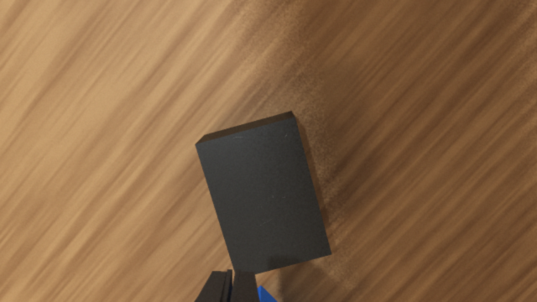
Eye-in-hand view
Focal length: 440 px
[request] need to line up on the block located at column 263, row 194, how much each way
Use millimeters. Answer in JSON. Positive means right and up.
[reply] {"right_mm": 7, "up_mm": 1}
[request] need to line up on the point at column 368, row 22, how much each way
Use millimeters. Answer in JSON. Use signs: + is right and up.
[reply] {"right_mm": 57, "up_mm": 76}
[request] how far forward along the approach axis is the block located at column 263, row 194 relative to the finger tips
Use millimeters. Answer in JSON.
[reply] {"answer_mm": 77}
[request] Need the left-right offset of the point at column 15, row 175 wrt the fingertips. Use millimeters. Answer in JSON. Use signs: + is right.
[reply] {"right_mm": -122}
